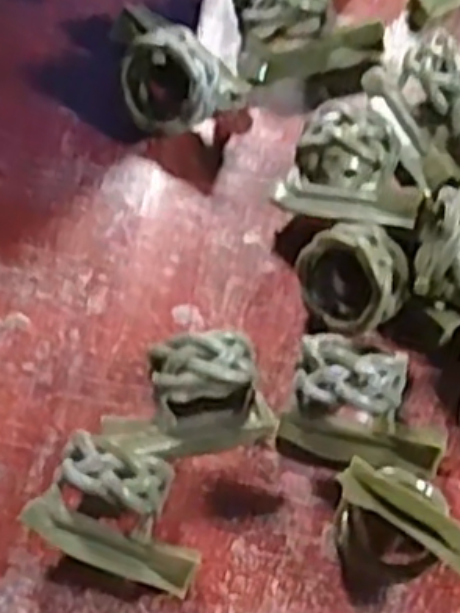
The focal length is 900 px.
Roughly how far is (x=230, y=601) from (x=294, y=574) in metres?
0.02

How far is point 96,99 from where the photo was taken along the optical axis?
24.7cm

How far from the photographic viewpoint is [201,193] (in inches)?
9.35

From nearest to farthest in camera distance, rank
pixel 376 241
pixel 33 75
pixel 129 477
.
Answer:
pixel 129 477
pixel 376 241
pixel 33 75

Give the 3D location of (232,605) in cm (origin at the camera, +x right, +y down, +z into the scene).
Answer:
(0.1, 6.7, 19.3)

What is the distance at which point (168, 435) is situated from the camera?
197 mm

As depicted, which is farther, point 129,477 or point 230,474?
point 230,474

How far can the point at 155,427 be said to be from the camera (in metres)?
0.20

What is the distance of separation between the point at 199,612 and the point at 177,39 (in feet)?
0.44

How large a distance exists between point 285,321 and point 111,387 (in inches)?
1.80

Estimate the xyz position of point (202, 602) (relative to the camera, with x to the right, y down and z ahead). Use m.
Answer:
(-0.006, 0.066, 0.193)

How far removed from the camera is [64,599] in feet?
0.63

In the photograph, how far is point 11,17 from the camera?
26.0cm

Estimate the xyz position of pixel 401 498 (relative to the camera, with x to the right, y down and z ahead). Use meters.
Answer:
(0.035, 0.039, 0.181)

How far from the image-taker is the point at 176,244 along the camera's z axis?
0.755ft

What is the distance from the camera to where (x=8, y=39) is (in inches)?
10.12

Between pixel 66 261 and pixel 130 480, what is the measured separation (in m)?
0.07

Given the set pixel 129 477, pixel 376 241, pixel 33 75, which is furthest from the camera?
pixel 33 75

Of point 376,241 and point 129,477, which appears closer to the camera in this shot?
point 129,477

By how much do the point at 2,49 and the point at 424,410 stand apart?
0.15 metres

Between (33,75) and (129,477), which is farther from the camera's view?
(33,75)

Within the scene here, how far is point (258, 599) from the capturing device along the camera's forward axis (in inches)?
7.64

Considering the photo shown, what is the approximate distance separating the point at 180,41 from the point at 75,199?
4.6 cm
